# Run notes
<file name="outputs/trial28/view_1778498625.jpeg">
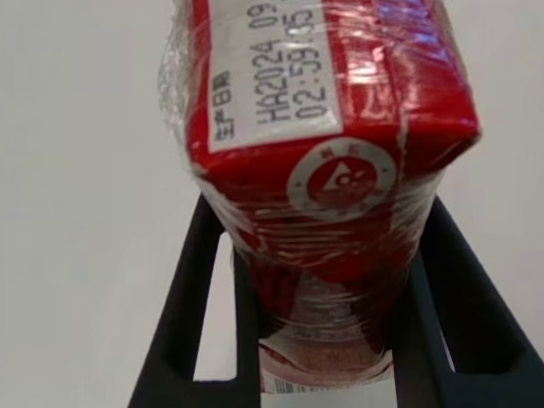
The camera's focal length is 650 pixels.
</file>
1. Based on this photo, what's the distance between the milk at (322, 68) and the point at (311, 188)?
0.5 in.
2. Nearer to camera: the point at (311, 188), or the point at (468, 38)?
The point at (311, 188).
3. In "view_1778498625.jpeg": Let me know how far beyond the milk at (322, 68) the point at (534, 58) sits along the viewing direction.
7.0 in.
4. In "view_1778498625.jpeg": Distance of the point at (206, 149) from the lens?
2.5 in.
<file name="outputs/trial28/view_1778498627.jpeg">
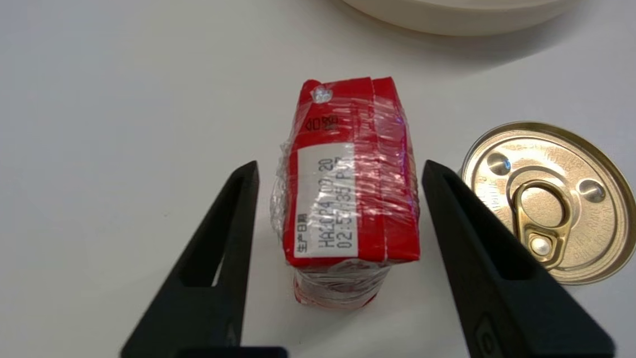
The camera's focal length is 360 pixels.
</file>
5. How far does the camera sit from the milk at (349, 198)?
3.1 in.
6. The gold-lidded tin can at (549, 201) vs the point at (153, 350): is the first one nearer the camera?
No.
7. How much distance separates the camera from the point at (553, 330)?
2.7 in.
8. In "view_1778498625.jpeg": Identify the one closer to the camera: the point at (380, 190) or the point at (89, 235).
The point at (380, 190).
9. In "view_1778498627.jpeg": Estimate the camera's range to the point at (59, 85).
7.6 in.
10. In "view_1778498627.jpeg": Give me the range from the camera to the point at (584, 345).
2.6 in.
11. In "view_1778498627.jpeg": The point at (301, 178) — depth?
3.2 in.
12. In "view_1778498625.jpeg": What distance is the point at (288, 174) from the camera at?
2.5 in.
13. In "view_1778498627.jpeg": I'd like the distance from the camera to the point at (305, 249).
2.9 in.
